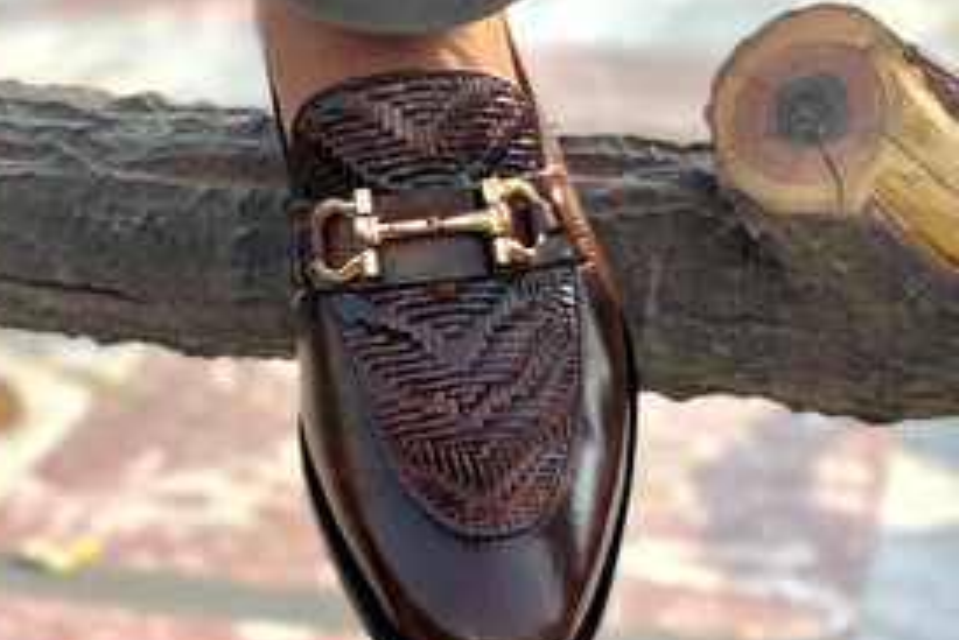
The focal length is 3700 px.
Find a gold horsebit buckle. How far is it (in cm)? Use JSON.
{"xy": [495, 222], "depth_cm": 109.1}
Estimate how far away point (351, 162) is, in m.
1.101
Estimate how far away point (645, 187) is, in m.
1.201
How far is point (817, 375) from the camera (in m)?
1.184
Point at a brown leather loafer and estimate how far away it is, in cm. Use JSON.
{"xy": [456, 382], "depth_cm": 108.4}
